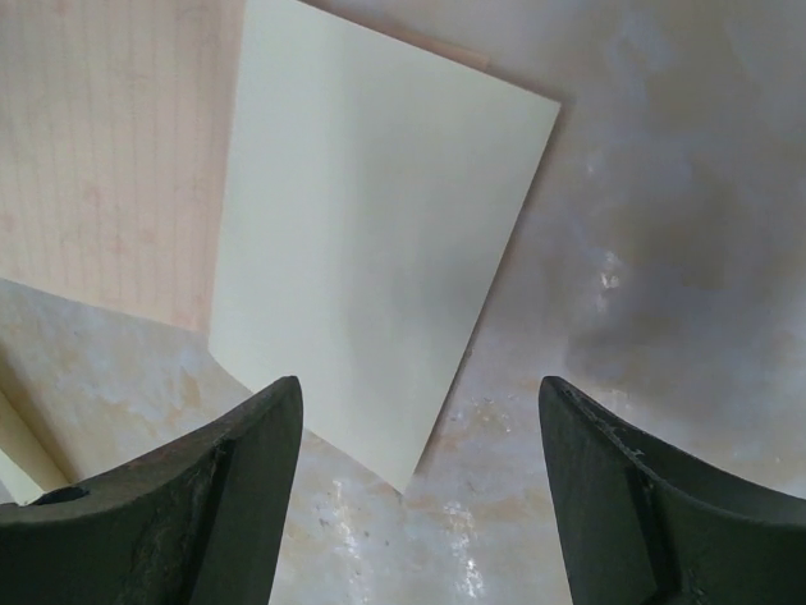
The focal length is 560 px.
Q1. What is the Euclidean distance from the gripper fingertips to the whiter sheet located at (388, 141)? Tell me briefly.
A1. approx 0.073 meters

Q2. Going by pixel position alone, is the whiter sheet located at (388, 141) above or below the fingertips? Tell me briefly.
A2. The whiter sheet located at (388, 141) appears above the fingertips in the image.

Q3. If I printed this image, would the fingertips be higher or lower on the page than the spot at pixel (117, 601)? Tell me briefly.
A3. In the image, the fingertips appear higher than the spot at pixel (117, 601).

